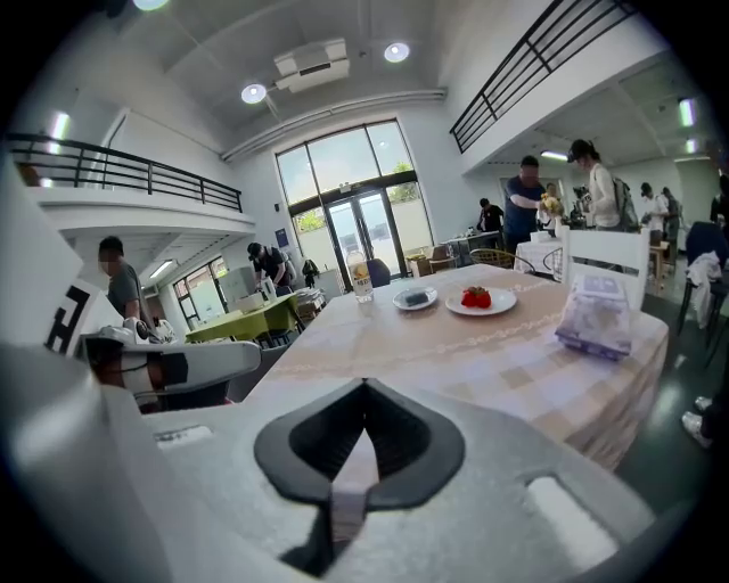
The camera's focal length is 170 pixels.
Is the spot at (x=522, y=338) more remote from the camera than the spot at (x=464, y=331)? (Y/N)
N
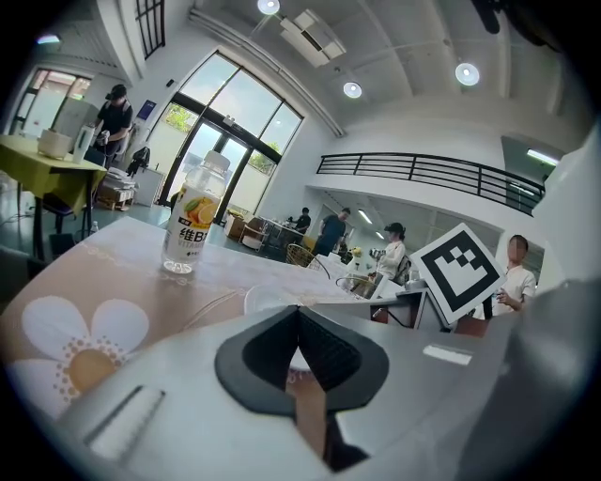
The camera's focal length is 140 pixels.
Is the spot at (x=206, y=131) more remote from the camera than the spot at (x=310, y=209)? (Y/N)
N
